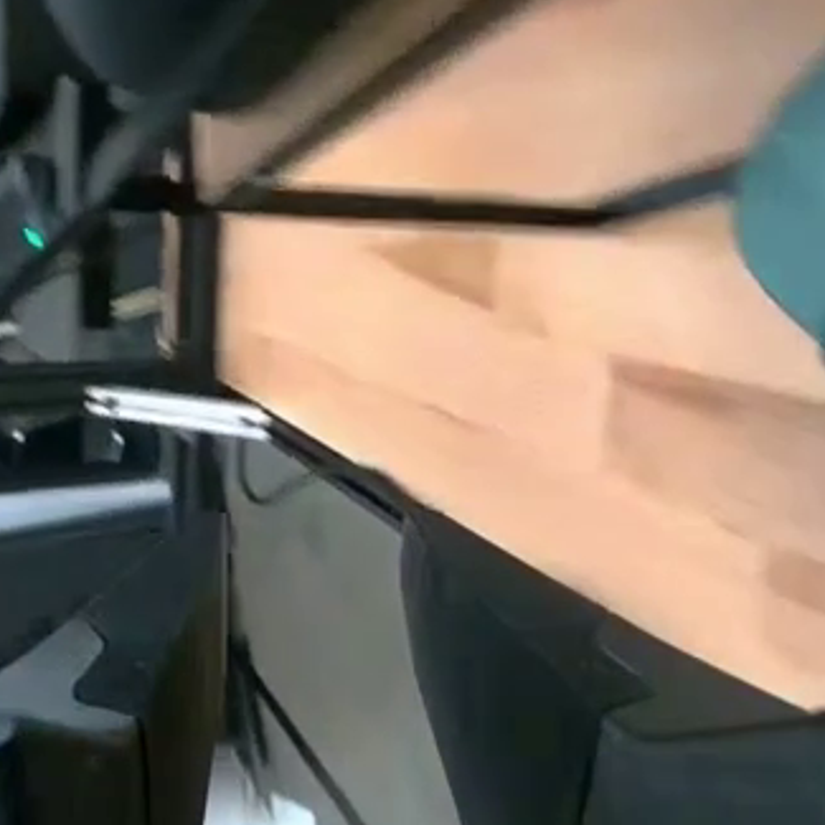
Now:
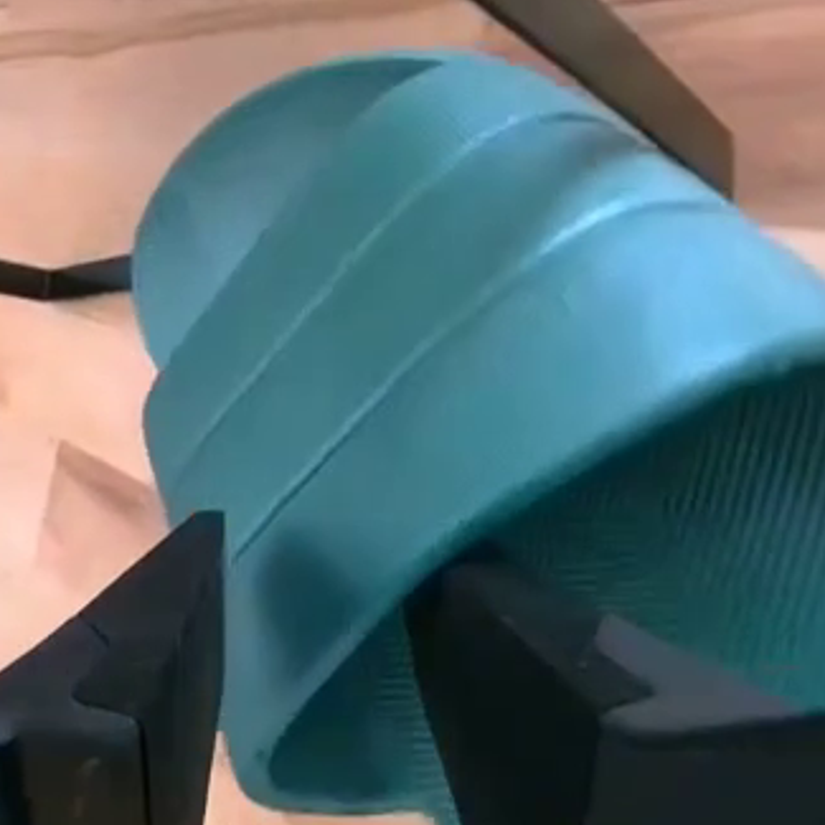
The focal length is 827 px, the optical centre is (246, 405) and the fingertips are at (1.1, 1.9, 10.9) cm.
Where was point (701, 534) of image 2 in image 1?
out of view
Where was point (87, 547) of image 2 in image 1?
[663, 447]
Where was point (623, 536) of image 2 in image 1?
out of view
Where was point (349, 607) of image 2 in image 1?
out of view
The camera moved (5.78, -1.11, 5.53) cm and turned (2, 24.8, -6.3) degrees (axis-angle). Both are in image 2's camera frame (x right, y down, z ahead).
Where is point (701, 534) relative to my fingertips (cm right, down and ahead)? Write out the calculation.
Same point in image 1: out of view, so can't triangulate
Estimated depth ≈ 10.4 cm
Right of the camera = (x − centre x) × depth ÷ focal length = (701 − 246) × 10.4 ÷ 827 = 5.7 cm
Down from the camera = (y − centre y) × depth ÷ focal length = (534 − 405) × 10.4 ÷ 827 = 1.6 cm
From the fingertips = (right, down, depth) − fingertips = (5.7, 1.6, 10.4) − (1.1, 1.9, 10.9) = (4.6, -0.3, -0.5) cm
Between the fingers? maybe
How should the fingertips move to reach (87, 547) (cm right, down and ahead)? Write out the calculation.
Same point in image 1: (663, 447)
Lens distortion: small
With the camera's turn undone = (663, 447) rotated by (-2, -24.8, 6.3) degrees = (268, 493)
Shift in x = 268 − 87 = 181 px
Pixels from centre = 268 − 246 = 22 px
Depth = (focal length × move right − pixels from centre × move ahead) ÷ shift = (827 × 5.78 − 22 × 5.53) ÷ 181 = (4780.06 − 121.66) ÷ 181 = 4658.4 ÷ 181 = 25.7 cm
Right of the camera = (x − centre x) × depth ÷ focal length = (87 − 246) × 25.7 ÷ 827 = -4.9 cm
Down from the camera = (y − centre y) × depth ÷ focal length = (547 − 405) × 25.7 ÷ 827 = 4.4 cm
From the fingertips = (right, down, depth) − fingertips = (-4.9, 4.4, 25.7) − (1.1, 1.9, 10.9) = (-6.0, 2.5, 14.8) cm
Between the fingers? no
